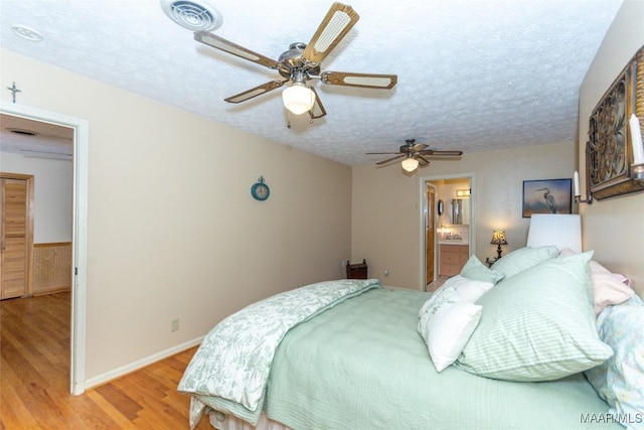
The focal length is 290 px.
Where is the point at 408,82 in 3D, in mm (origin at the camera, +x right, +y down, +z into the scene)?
(686, -1058, 2340)

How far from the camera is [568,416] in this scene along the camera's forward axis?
3.32ft

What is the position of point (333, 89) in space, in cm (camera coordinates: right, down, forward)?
(10, -107, 251)

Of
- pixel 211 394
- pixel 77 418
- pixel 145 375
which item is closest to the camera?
pixel 211 394

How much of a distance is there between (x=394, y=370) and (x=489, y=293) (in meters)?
0.70

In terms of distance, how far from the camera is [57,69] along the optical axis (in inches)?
86.1

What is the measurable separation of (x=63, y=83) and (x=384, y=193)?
4.57 m

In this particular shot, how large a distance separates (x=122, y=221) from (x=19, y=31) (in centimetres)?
140

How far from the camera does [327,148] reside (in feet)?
14.5

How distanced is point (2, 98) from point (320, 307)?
100 inches

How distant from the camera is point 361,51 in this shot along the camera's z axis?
1.91 m

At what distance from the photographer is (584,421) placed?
3.25 ft

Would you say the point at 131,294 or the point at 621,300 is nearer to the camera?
the point at 621,300

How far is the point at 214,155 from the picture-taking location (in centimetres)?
332

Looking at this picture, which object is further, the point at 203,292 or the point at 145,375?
the point at 203,292

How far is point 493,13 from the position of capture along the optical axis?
1.57 m

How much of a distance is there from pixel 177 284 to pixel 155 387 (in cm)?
92

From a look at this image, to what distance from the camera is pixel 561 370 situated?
1055 mm

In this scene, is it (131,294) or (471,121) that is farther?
(471,121)

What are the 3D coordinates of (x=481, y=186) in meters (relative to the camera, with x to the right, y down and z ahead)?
(2.52, -0.45, 4.64)

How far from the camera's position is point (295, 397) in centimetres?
147

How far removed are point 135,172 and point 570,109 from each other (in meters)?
4.18

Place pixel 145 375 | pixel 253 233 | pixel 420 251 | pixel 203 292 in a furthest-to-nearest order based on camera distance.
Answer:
pixel 420 251 > pixel 253 233 > pixel 203 292 > pixel 145 375
